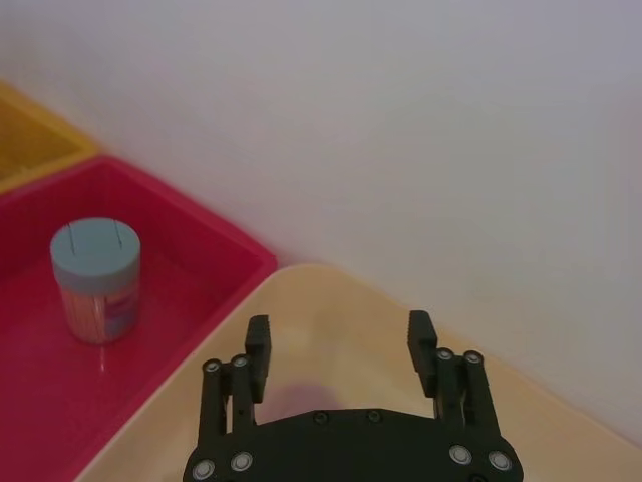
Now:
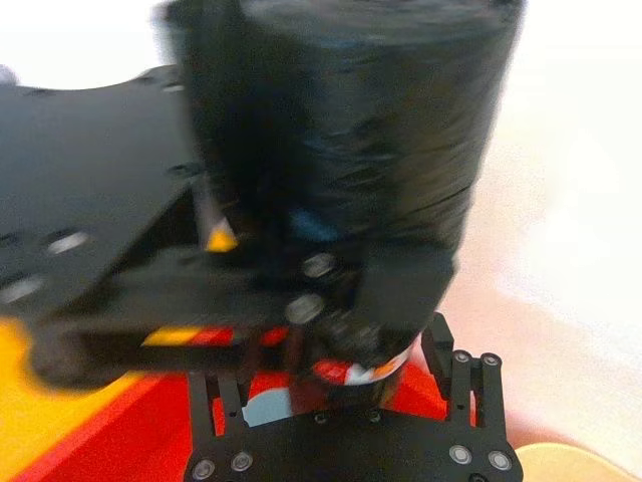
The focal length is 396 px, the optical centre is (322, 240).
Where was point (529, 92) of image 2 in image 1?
out of view
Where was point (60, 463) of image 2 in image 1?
out of view
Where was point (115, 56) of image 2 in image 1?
out of view
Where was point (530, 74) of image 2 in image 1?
out of view
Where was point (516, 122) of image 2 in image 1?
out of view
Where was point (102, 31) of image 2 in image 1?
out of view
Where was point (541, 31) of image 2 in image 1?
out of view
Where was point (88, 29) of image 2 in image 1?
out of view
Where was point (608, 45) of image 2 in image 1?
out of view
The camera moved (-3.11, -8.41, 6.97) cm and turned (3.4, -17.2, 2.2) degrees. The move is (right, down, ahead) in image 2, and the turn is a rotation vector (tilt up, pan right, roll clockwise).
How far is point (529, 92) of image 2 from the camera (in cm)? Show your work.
Match in image 1: out of view, so can't triangulate
Depth ≈ 14.3 cm
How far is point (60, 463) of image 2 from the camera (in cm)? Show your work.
Match in image 1: out of view, so can't triangulate
Depth ≈ 19.6 cm
